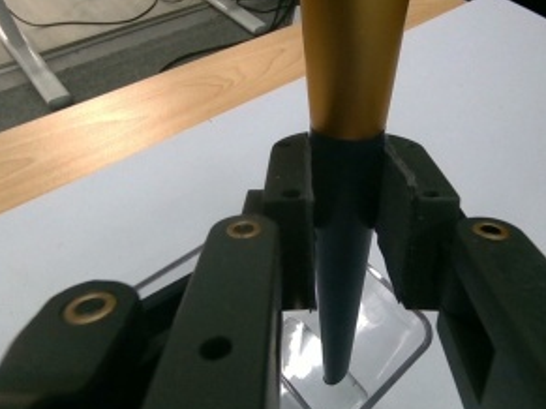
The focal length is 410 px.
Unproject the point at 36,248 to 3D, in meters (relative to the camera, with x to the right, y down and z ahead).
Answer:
(-0.129, 0.024, 0.240)

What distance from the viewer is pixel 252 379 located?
0.162 ft

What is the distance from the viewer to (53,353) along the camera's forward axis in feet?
0.19

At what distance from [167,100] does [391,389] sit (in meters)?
0.28

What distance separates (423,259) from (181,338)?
5.4cm

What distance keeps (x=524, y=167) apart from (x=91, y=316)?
1.006 ft

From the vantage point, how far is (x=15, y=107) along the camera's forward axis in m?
1.33

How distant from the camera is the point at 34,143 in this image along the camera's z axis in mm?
321

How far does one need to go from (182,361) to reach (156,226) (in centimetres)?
20.5

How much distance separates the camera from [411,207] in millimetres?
83

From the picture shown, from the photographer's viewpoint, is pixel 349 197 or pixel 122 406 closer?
pixel 122 406

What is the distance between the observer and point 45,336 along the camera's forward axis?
0.06m

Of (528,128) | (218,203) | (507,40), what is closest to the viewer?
(218,203)

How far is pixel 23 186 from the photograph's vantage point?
0.967 feet

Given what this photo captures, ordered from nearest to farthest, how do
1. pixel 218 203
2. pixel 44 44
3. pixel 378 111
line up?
1. pixel 378 111
2. pixel 218 203
3. pixel 44 44

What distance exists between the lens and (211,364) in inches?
2.04

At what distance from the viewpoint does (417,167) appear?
0.09 meters

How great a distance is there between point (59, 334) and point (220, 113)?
0.30m

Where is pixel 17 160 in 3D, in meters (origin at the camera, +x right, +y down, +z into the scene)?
(-0.179, -0.031, 0.311)

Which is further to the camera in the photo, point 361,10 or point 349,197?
point 349,197

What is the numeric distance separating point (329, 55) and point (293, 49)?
0.35m

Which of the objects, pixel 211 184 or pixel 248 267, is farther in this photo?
pixel 211 184

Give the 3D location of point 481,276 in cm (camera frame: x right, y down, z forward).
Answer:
(3.4, 1.2, 6.3)
